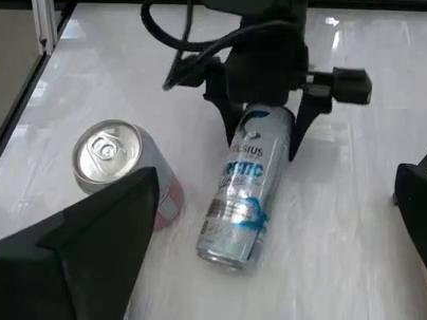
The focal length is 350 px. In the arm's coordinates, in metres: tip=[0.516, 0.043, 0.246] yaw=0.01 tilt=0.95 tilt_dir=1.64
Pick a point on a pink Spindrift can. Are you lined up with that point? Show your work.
Pink Spindrift can: pixel (114, 163)
Going straight down, the gripper lands at: (280, 301)
Error right in the image ≈ -0.118 m
Error up in the image ≈ 0.075 m
Image right, in the arm's axes = (cos(yaw), sin(yaw)) = (cos(0.01), sin(0.01)) = (1.000, 0.010)
Image up, in the arm's axes = (-sin(yaw), cos(yaw)) = (-0.010, 1.000)
Move = error right · image right + error up · image up = -0.118 · (1.000, 0.010) + 0.075 · (-0.010, 1.000) = (-0.119, 0.074) m
Target = tip + move = (0.516, 0.043) + (-0.119, 0.074) = (0.397, 0.117) m
Distance to move = √((-0.119)² + 0.074²) = 0.140 m
Lined up (within 0.02 m)? 0.140 ≥ 0.02, so no
